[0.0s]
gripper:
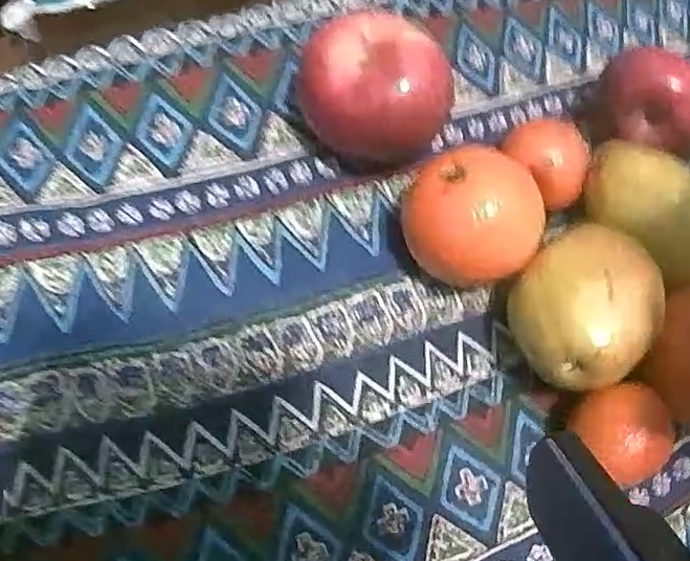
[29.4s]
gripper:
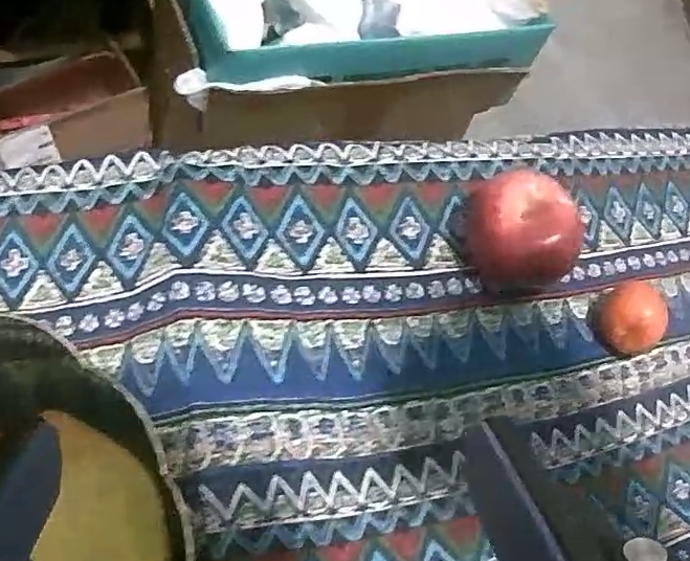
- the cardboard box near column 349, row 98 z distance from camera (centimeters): 57.2
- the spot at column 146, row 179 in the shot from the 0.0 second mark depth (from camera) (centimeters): 29.1
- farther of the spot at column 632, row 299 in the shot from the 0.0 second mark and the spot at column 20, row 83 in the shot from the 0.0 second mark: spot at column 20, row 83 in the shot from the 0.0 second mark
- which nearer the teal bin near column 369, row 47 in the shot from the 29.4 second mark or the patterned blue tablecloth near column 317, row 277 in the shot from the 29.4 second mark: patterned blue tablecloth
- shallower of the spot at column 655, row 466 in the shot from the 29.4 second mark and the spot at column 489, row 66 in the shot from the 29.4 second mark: spot at column 655, row 466 in the shot from the 29.4 second mark
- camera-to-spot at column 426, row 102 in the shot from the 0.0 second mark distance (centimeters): 27.2
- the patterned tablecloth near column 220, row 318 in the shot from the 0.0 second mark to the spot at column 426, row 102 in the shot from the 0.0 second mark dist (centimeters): 13.0
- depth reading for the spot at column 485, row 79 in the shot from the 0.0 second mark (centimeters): 35.1
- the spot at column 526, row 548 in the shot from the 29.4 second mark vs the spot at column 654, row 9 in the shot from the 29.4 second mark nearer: spot at column 526, row 548 in the shot from the 29.4 second mark
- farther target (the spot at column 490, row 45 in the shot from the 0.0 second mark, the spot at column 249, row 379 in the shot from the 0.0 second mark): spot at column 490, row 45 in the shot from the 0.0 second mark
